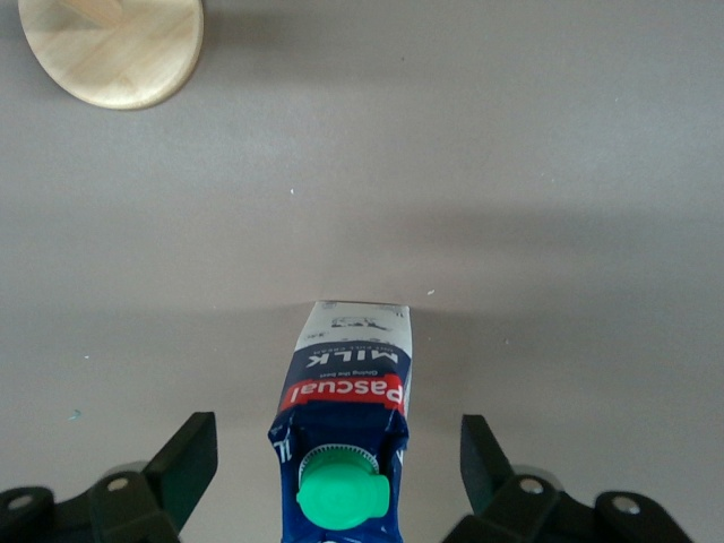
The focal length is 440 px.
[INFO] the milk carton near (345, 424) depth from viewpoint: 17.5 centimetres
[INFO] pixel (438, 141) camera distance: 32.6 centimetres
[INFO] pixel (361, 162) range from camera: 33.1 centimetres
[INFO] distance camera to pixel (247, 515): 40.2 centimetres
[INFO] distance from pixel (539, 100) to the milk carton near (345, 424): 27.2 centimetres
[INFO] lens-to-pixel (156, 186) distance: 33.7 centimetres
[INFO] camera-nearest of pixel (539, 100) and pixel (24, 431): Pixel (539, 100)
